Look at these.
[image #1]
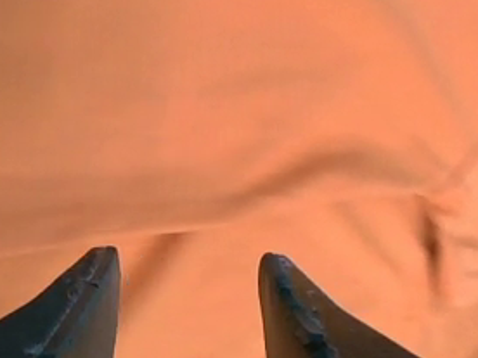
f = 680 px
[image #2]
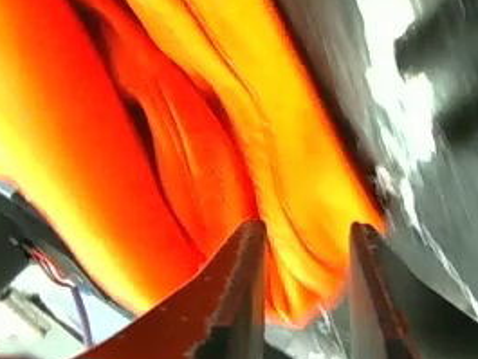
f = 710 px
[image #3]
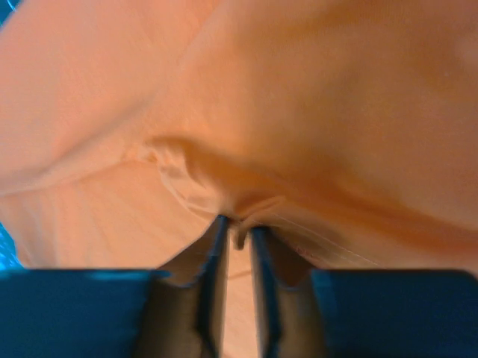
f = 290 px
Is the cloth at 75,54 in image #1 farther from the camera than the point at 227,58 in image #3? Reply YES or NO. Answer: YES
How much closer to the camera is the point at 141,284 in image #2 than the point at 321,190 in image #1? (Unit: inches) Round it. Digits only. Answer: 4
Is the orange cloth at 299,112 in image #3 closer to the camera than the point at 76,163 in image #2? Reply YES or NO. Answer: YES
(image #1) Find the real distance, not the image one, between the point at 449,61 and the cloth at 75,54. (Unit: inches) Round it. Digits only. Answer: 8
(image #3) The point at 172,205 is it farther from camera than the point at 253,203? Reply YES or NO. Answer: YES
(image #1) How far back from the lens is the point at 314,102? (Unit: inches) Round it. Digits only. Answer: 11
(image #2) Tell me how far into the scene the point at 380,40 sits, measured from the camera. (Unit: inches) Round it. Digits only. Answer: 5
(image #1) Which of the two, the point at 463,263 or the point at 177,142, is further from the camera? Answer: point at 463,263
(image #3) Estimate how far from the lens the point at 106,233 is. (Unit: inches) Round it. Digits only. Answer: 10
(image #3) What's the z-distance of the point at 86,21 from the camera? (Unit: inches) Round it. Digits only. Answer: 6
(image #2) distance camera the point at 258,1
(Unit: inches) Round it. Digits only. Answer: 5
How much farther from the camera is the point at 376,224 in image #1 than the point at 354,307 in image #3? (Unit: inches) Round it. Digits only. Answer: 12
